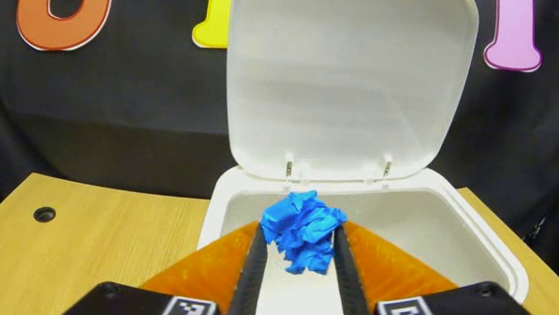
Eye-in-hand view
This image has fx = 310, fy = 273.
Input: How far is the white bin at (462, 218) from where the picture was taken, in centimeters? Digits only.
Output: 20.1
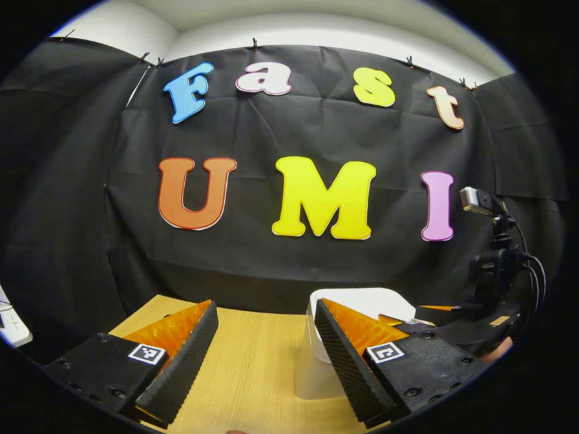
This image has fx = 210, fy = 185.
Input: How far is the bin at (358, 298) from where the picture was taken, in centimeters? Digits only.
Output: 38.2
